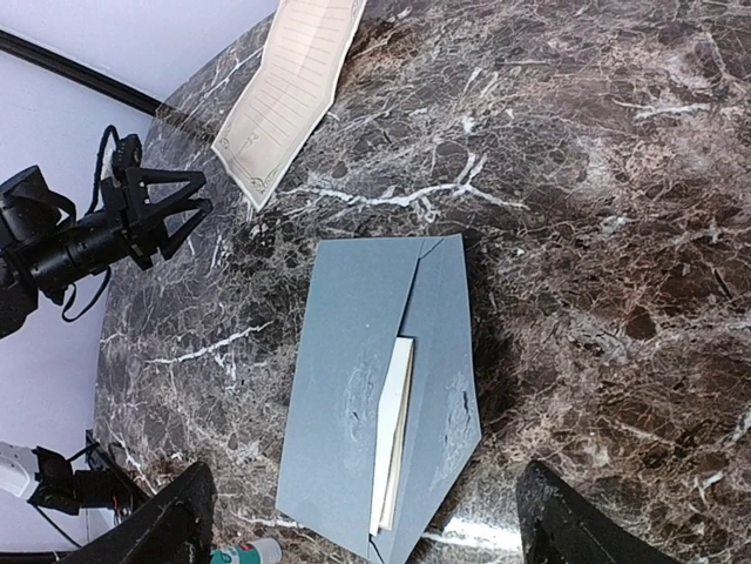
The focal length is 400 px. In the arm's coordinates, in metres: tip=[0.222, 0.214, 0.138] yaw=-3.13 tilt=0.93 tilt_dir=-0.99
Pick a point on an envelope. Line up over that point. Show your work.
Envelope: pixel (379, 290)
Spot straight below the gripper: (512, 438)
Gap right in the image ≈ -0.084 m
Gap up in the image ≈ 0.096 m
Image right, in the arm's axes = (cos(yaw), sin(yaw)) = (cos(-3.13), sin(-3.13)) = (-1.000, -0.012)
Image up, in the arm's axes = (-sin(yaw), cos(yaw)) = (0.012, -1.000)
Move = gap right × image right + gap up × image up = -0.084 × (-1.000, -0.012) + 0.096 × (0.012, -1.000) = (0.085, -0.095) m
Goal = tip + move = (0.222, 0.214) + (0.085, -0.095) = (0.307, 0.119) m
Length of the move = √(0.085² + (-0.095)²) = 0.127 m
Already lined up (within 0.02 m)? 0.127 ≥ 0.02, so no
